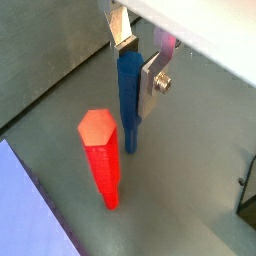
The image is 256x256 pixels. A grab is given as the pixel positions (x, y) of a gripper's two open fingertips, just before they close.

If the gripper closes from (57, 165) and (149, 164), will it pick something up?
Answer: Yes

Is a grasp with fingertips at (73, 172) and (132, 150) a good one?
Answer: Yes

